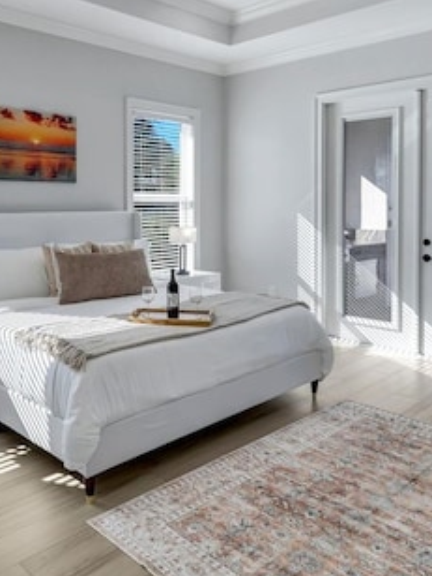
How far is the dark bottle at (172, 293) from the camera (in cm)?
318.8
